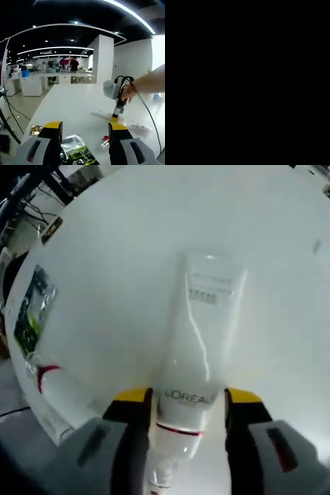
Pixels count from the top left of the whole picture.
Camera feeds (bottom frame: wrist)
> What distance separates the spot at pixel column 305, row 368 from the camera, in centimeters? No need to be exact. Tell me briefly.
10 cm from the camera.
> I want to know how far the white table at column 302, row 337 is from the camera. In centimeters, please. No need to be exact. Tell me briefly.
Approximately 10 cm.
> Distance between the spot at pixel column 189, row 263 and the white table at column 302, row 337 please
In centimeters, please. No need to be exact. Tell me briefly.
About 15 cm apart.
> what is distance of the spot at pixel column 189, row 263 to the camera
In centimeters, please. No need to be exact. Answer in a sentence.
It's 12 cm away.
> How far does the spot at pixel column 298, row 294 sit from the spot at pixel column 154, row 300, in centimeters? No need to be exact. Tell me briefly.
Close to 16 cm.
> Tell me if the spot at pixel column 298, row 294 is beyond 7 cm from the camera. Write 1 for yes and 0 for no.
1
